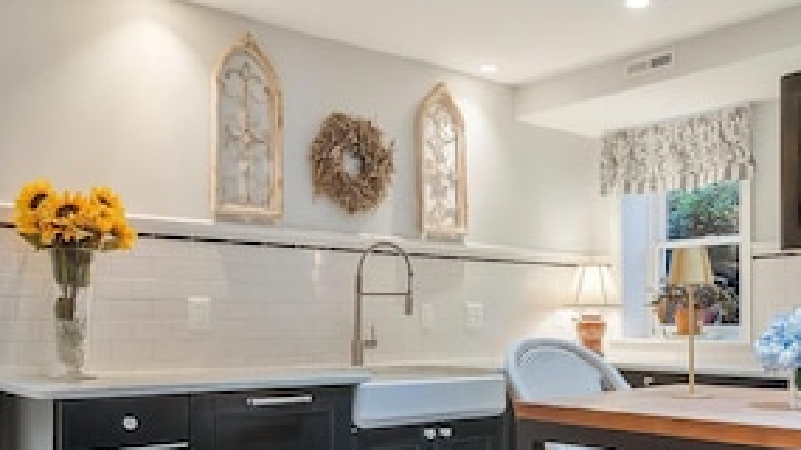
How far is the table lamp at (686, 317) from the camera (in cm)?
211.7
